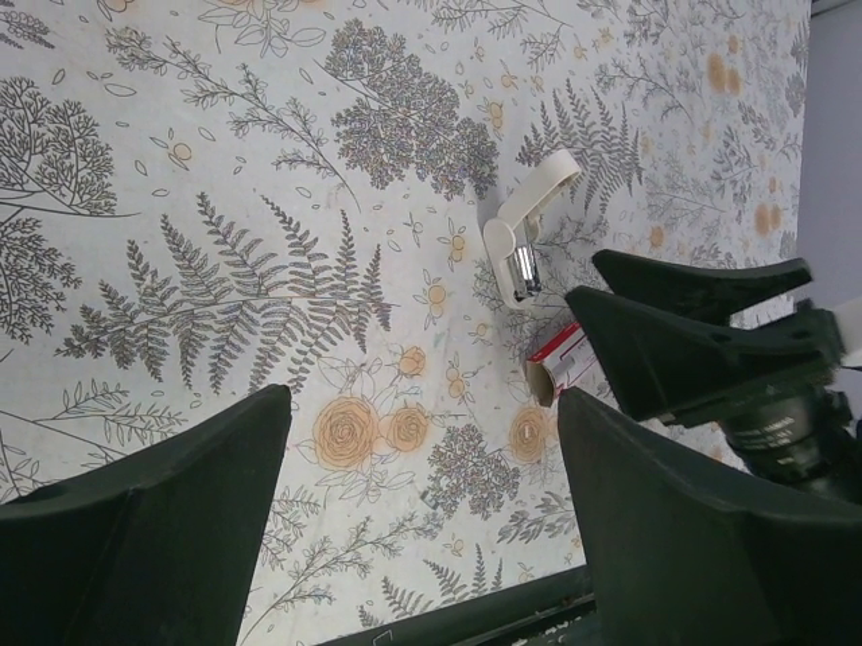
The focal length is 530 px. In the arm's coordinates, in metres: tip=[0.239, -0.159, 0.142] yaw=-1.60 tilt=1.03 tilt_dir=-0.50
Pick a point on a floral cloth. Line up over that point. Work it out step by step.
Floral cloth: pixel (249, 187)
Spot straight below the gripper: (258, 364)
Offset right in the picture ≈ -0.004 m
Offset up in the picture ≈ 0.085 m
Picture right, in the arm's axes = (cos(yaw), sin(yaw)) = (cos(-1.60), sin(-1.60)) = (-0.029, -1.000)
Picture up, in the arm's axes = (-sin(yaw), cos(yaw)) = (1.000, -0.029)
Move = offset right × picture right + offset up × picture up = -0.004 × (-0.029, -1.000) + 0.085 × (1.000, -0.029) = (0.085, 0.002) m
New position = tip + move = (0.239, -0.159) + (0.085, 0.002) = (0.324, -0.157) m
Distance to move = √(0.085² + 0.002²) = 0.085 m
Lined up before the move (within 0.02 m)? 0.085 ≥ 0.02, so no
